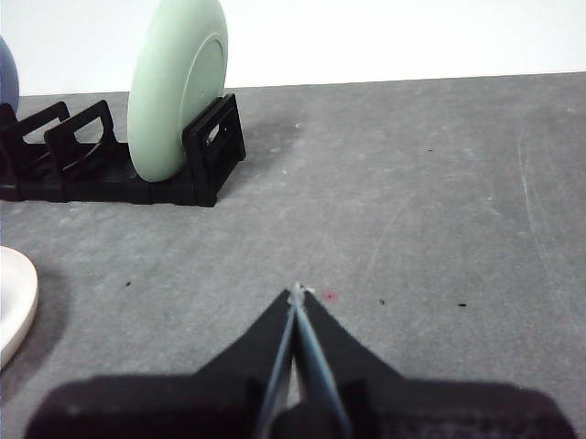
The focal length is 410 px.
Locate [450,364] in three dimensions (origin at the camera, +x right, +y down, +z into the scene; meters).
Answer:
(0.087, 0.085, 0.241)

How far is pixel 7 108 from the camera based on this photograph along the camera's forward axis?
0.507 metres

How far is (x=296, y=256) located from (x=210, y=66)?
0.208 m

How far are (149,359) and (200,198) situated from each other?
0.185m

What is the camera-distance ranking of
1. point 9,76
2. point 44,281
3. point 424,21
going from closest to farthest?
point 44,281 < point 9,76 < point 424,21

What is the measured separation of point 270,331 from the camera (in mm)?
97

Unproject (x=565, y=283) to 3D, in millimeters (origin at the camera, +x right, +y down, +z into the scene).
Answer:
(182, 45, 284)

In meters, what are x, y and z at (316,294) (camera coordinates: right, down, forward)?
(0.011, 0.055, 0.296)

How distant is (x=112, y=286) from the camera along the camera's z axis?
323 mm

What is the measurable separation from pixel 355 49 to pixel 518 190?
1.336 ft

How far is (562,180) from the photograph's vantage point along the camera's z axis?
393 mm

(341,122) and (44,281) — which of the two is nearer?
(44,281)

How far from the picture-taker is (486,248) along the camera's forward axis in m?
0.322

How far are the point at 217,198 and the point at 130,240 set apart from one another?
95mm

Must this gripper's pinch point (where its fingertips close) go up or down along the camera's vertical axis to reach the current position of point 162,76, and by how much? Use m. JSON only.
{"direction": "up", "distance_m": 0.138}

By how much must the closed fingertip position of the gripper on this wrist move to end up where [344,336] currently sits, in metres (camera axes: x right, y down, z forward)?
(0.011, 0.002, -0.036)

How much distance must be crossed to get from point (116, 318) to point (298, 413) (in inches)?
9.59

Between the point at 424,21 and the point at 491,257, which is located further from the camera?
the point at 424,21

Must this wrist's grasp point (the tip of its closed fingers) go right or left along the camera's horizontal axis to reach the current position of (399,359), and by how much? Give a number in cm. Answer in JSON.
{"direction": "right", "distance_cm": 5.9}

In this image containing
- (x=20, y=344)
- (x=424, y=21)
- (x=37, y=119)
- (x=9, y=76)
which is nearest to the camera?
(x=20, y=344)

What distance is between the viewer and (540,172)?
408mm

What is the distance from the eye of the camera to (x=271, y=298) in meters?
0.298

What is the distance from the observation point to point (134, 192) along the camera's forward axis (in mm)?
423

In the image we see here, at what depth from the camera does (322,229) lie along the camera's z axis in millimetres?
364

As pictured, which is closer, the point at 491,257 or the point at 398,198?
the point at 491,257

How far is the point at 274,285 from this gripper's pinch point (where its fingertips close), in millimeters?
178

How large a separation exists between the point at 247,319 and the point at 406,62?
1.828ft
